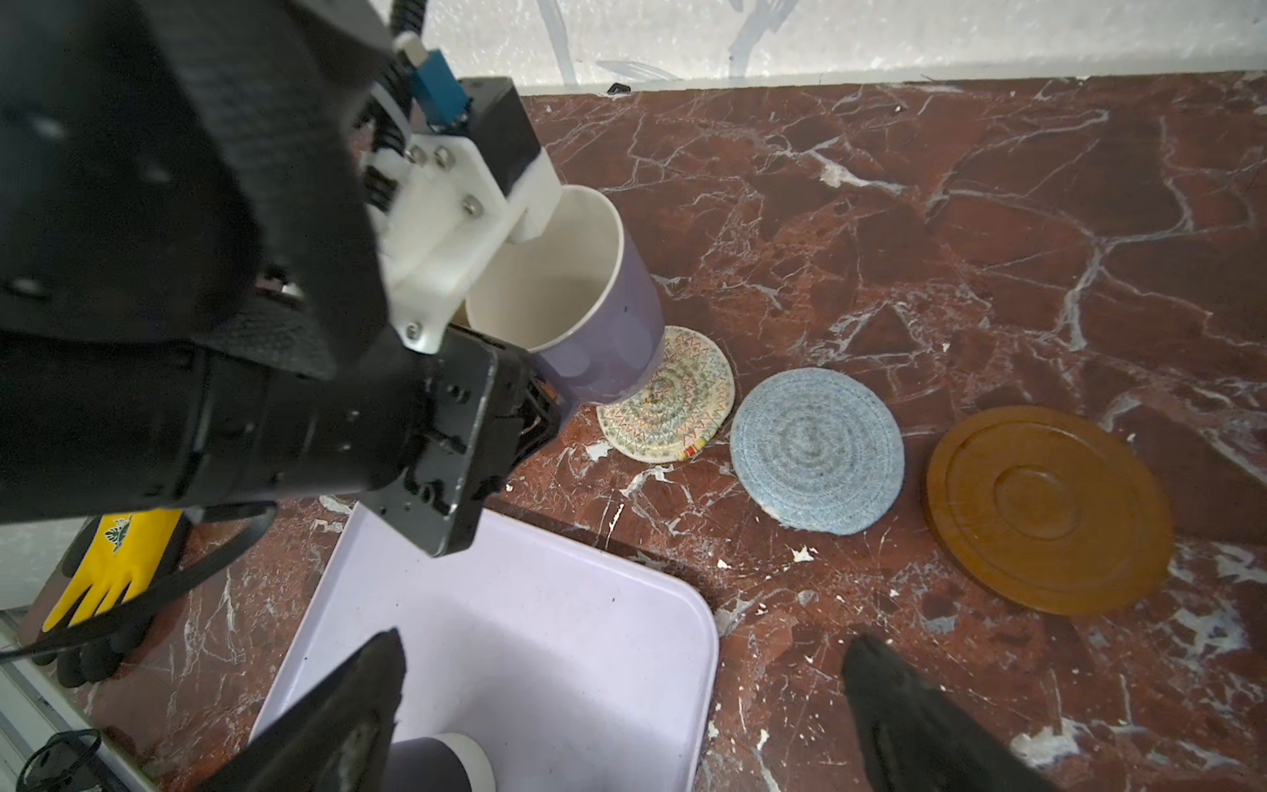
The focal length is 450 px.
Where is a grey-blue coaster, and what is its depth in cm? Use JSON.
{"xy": [815, 438], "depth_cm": 29.9}
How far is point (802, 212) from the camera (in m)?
0.374
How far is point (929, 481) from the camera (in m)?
0.269
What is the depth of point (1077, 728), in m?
0.222
